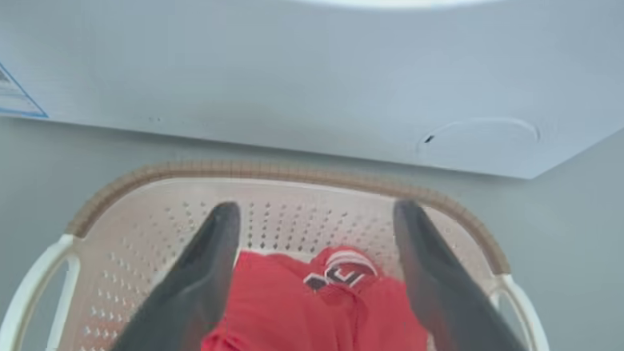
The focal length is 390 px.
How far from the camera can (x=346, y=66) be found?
294mm

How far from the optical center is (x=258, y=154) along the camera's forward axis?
432 millimetres

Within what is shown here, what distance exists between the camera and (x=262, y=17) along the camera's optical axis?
25.5 cm

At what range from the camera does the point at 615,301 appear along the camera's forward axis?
434 millimetres

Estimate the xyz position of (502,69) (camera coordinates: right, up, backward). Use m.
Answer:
(0.137, 0.076, -0.282)

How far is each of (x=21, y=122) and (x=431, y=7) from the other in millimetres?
430

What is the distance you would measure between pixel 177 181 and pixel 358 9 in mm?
165

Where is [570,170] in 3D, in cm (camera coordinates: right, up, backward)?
(33.8, 0.6, -50.1)

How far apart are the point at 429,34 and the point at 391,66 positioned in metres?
0.04

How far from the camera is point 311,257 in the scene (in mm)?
385

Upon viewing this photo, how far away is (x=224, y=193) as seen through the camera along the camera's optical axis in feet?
0.96

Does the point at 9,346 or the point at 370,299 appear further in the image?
the point at 370,299

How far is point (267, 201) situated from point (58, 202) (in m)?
0.24

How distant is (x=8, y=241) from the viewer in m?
0.38

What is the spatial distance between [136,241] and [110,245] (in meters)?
0.03

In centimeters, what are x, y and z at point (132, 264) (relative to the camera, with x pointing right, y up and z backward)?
(-14.1, -7.0, -31.2)

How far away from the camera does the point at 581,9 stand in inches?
8.94

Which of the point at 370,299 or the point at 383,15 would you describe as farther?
the point at 370,299

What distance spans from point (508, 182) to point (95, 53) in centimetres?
45.4

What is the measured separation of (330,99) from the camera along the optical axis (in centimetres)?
33.2
